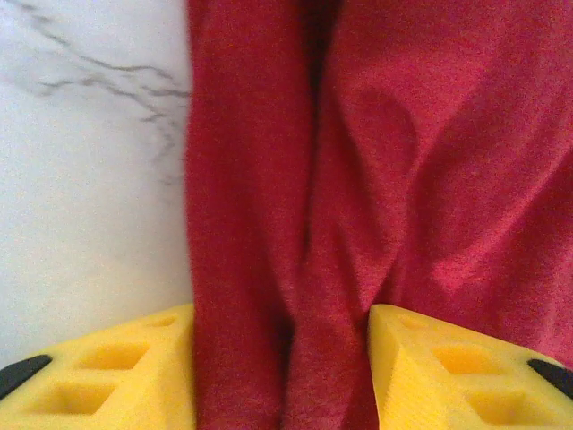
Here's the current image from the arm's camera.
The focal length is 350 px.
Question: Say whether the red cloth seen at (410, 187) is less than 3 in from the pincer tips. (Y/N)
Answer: Y.

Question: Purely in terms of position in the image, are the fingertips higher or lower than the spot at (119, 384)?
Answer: Higher.

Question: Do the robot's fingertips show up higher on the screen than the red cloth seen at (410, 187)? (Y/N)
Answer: N.

